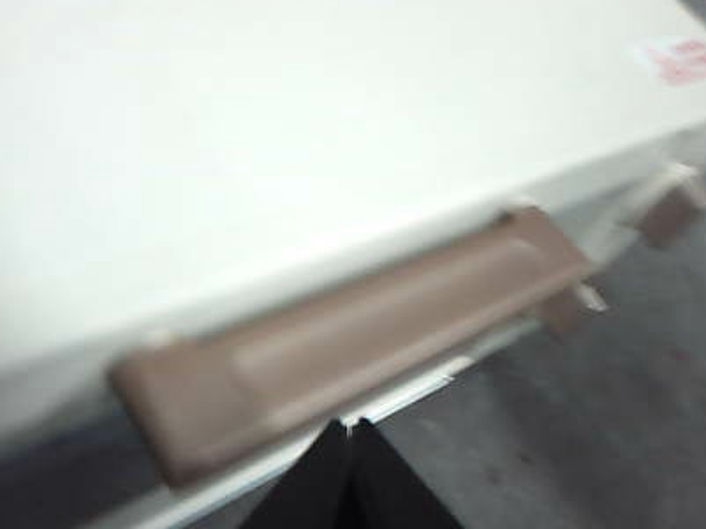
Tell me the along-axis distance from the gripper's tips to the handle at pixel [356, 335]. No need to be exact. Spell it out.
fifty-nine millimetres

